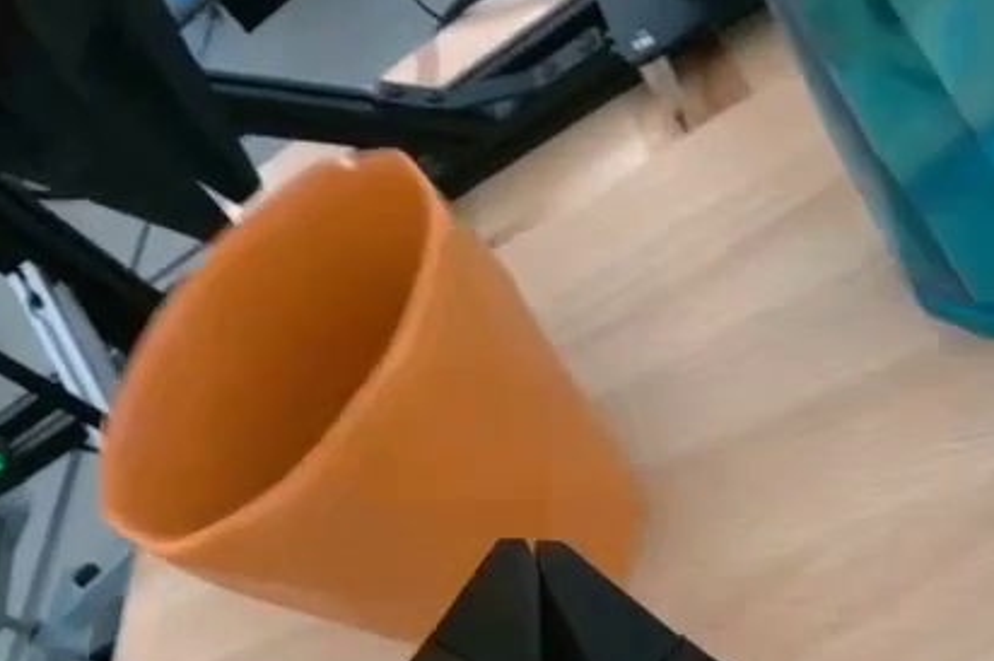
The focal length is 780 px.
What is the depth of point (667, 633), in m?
0.077
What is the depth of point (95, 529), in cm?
209.6
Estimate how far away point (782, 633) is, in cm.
16.3
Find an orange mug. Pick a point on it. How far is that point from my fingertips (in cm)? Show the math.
Where the fingertips would meet: pixel (545, 569), depth ≈ 10.9 cm
Orange mug: pixel (355, 430), depth ≈ 12.1 cm
Ahead = object depth - fingertip depth = 12.1 - 10.9 = 1.2 cm
Right of the fingertips ≈ -2.8 cm
Down from the fingertips ≈ -2.0 cm
Distance = sqrt(ahead^2 + right^2 + down^2) = sqrt(1.2^2 + (-2.8)^2 + (-2.0)^2) = 3.6 cm
